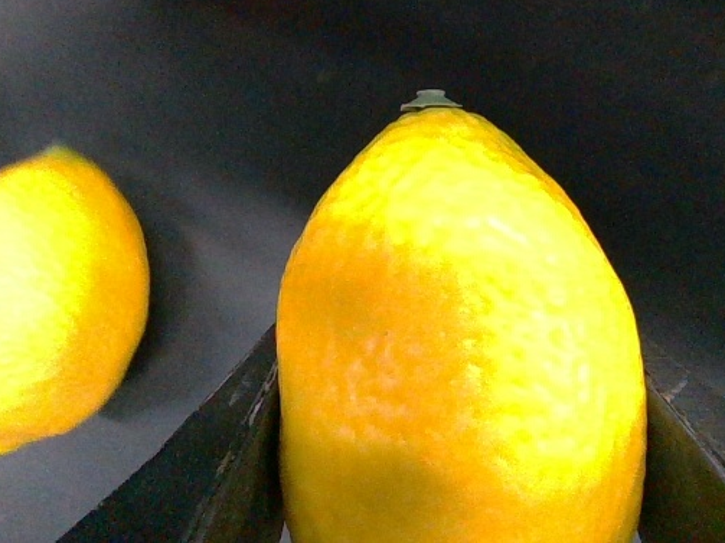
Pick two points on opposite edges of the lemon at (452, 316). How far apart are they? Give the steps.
Physical size ~ 4.8 cm
Edges: (277, 316), (634, 316)
Apparent size = 634 - 277 = 357 px
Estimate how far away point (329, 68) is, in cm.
25.2
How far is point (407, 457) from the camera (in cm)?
6.4
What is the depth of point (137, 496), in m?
0.061
